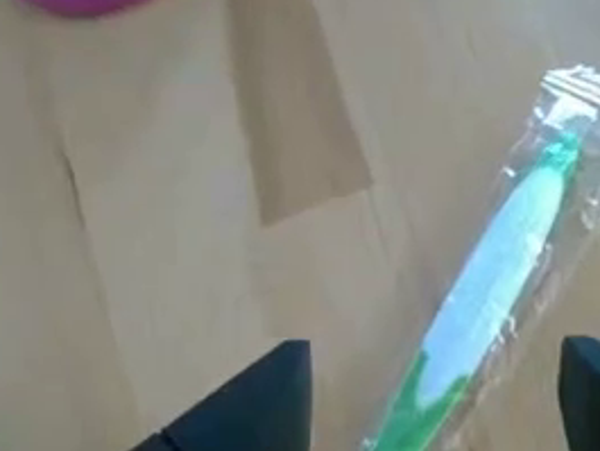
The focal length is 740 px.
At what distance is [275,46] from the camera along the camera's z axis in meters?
0.196

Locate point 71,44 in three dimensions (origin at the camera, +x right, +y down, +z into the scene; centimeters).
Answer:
(-6.6, -5.3, 22.2)

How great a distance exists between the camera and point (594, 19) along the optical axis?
16.6 centimetres

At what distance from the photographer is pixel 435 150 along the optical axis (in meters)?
0.177

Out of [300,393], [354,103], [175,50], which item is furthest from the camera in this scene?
[175,50]

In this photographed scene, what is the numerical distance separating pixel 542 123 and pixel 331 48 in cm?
5.8

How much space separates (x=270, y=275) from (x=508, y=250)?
0.061m

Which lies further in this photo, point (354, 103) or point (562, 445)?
point (354, 103)

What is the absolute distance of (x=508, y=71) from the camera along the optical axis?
0.172m

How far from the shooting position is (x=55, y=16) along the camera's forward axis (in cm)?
22.5

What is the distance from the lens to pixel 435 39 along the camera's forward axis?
18.0 centimetres

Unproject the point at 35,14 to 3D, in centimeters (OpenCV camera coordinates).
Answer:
(-7.8, -6.3, 22.8)

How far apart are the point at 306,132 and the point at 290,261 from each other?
33 millimetres

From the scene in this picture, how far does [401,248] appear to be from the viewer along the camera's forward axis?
7.00 inches

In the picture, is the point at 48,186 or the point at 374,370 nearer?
the point at 374,370

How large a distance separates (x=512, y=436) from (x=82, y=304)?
0.122 m

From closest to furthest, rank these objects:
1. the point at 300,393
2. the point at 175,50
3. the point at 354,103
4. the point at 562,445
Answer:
the point at 300,393
the point at 562,445
the point at 354,103
the point at 175,50

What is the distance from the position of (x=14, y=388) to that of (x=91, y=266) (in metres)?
0.042

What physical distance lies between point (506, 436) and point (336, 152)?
0.080 m

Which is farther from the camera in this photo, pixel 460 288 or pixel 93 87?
pixel 93 87

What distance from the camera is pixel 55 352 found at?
8.37 inches

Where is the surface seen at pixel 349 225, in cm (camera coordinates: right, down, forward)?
(1.3, 0.0, 18.3)

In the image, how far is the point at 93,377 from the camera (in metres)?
0.207
